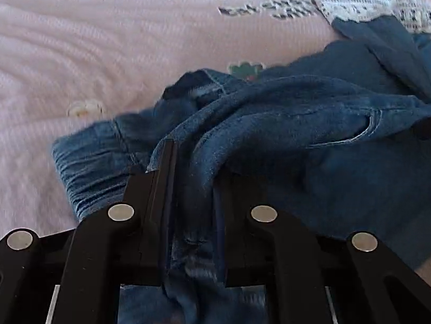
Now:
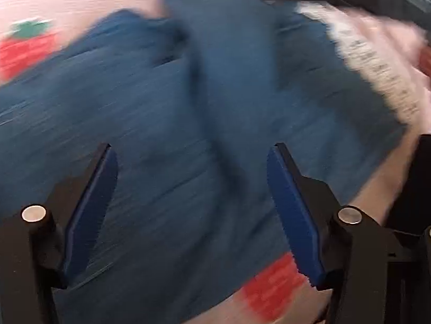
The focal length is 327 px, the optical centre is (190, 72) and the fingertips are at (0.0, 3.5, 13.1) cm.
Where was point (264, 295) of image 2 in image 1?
out of view
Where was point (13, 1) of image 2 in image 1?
[216, 47]
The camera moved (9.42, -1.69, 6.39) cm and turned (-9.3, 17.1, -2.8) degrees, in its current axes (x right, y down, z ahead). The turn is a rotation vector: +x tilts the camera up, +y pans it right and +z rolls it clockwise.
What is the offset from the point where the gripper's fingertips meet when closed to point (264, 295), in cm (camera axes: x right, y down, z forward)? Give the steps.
Same point in image 1: out of view, so can't triangulate
Estimated depth ≈ 15.8 cm
Right of the camera ≈ 4.4 cm
Down from the camera ≈ 13.3 cm
Offset = (right, down, depth) - fingertips = (4.4, 13.3, 15.8) - (0.0, 3.5, 13.1) = (4.4, 9.8, 2.7) cm
Is that point where the fingertips would close? no
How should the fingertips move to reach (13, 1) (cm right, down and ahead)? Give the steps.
Same point in image 1: (216, 47)
Lens distortion: too large to triangulate
Estimated depth ≈ 26.6 cm
Right of the camera ≈ -16.4 cm
Down from the camera ≈ -6.6 cm
Offset = (right, down, depth) - fingertips = (-16.4, -6.6, 26.6) - (0.0, 3.5, 13.1) = (-16.4, -10.1, 13.5) cm
Is that point where the fingertips would close? no
